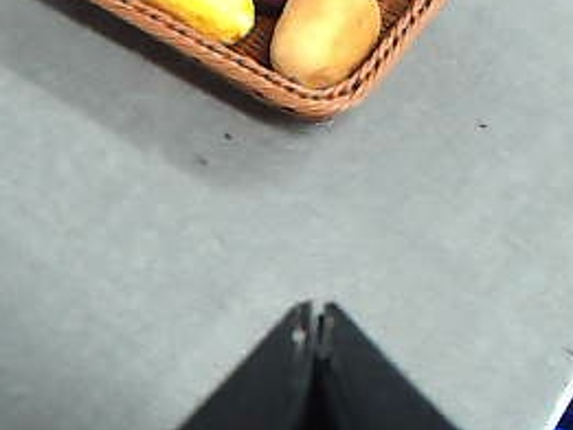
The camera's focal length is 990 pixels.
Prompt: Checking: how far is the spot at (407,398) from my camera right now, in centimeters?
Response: Approximately 10.3 centimeters.

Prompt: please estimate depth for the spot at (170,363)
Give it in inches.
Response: Approximately 21.6 inches.

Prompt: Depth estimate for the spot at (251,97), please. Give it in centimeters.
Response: Approximately 64.2 centimeters.

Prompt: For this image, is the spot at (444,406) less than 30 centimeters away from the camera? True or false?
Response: False.

